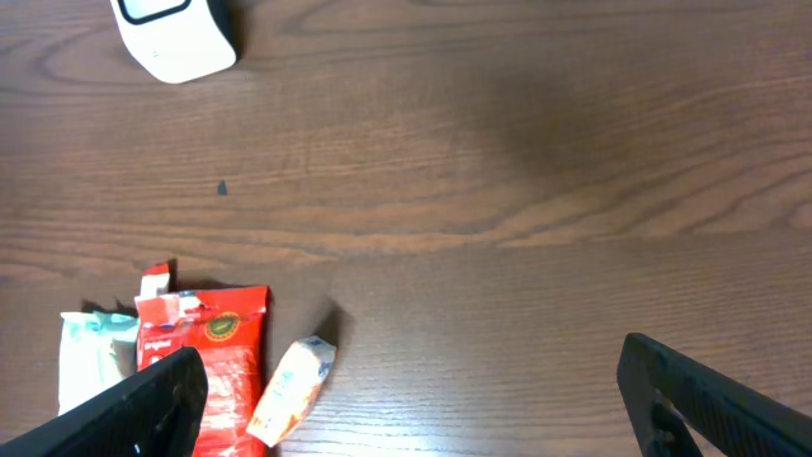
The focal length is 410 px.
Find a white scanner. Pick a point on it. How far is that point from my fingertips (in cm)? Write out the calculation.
Where the fingertips would meet: pixel (401, 377), depth ≈ 9.5 cm
White scanner: pixel (175, 31), depth ≈ 37.3 cm
Ahead = object depth - fingertip depth = 37.3 - 9.5 = 27.8 cm
Right of the fingertips ≈ -20.7 cm
Down from the fingertips ≈ -21.3 cm
Total distance = √(ahead² + right² + down²) = √(27.8² + (-20.7)² + (-21.3)²) = 40.7 cm
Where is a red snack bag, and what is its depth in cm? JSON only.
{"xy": [204, 319], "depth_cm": 35.3}
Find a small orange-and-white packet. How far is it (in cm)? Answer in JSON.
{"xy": [306, 363], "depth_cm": 30.4}
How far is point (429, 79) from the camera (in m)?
0.386
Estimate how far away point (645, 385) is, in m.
0.085
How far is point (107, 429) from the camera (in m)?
0.065
